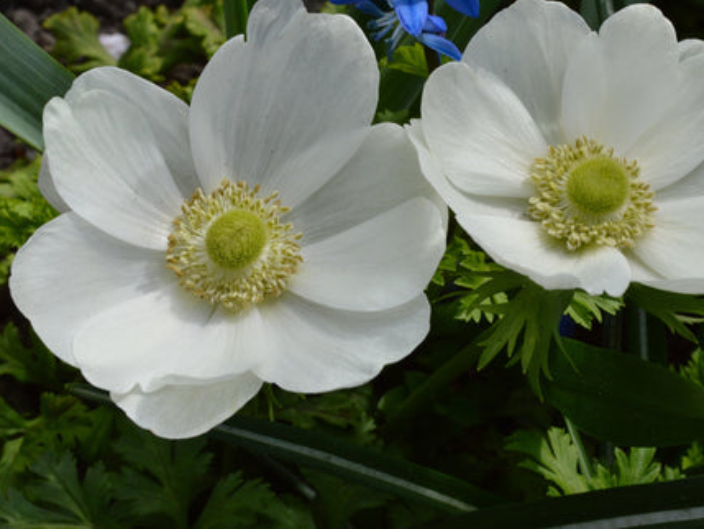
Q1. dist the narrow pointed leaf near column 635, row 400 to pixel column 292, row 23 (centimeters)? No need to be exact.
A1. 9 centimeters

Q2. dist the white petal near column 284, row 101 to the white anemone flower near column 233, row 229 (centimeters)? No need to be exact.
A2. 2 centimeters

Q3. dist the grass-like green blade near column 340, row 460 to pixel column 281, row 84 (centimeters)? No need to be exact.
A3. 7 centimeters

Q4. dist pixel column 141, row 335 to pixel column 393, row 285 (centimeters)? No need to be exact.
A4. 4 centimeters

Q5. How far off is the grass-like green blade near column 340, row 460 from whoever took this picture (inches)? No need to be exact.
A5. 10 inches

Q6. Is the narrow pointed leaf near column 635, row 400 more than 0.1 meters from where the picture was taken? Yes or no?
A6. yes

